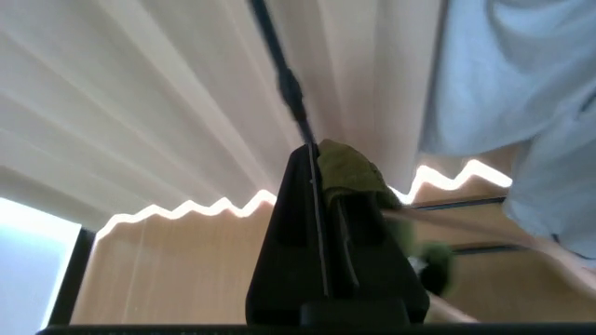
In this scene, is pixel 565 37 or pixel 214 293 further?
pixel 214 293

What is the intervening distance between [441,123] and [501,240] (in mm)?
582

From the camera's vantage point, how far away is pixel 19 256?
122.8 centimetres

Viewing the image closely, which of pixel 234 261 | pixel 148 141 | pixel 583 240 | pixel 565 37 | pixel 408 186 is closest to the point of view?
pixel 565 37

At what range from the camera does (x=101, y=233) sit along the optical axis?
1.538 metres

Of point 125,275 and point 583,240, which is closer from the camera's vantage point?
point 583,240

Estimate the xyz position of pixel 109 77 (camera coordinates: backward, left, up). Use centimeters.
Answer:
(-64.5, 38.7, 18.8)

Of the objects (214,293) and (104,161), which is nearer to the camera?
(104,161)

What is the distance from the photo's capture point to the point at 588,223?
562mm

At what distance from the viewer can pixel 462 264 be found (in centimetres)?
99.9

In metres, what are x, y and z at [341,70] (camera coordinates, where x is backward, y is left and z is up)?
(-0.707, -0.111, 0.223)

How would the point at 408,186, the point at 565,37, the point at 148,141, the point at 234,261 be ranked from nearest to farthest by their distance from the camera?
the point at 565,37 < the point at 148,141 < the point at 408,186 < the point at 234,261

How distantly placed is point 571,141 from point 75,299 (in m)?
1.822

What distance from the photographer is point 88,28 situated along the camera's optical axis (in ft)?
1.837

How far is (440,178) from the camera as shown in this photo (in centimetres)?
112.9

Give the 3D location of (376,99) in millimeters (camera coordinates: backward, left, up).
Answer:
(-745, -203, 165)

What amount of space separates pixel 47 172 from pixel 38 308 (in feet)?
2.153

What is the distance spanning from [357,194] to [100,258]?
1724 millimetres

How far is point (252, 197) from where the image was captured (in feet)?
4.315

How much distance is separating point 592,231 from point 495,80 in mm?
336

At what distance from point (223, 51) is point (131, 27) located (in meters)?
0.166

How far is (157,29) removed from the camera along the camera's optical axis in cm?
51.5

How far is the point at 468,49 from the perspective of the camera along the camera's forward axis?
1.670 feet
